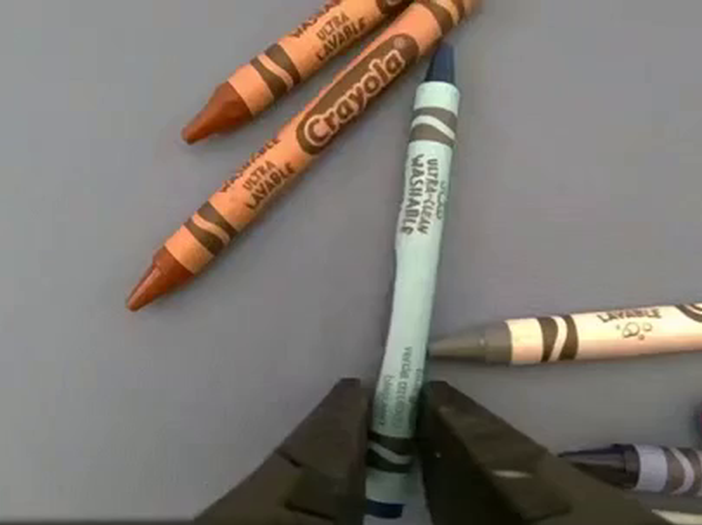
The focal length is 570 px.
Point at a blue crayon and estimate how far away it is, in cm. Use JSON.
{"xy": [411, 243], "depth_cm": 9.9}
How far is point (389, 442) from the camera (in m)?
0.094
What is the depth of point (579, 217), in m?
0.103
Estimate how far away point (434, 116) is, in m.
0.101
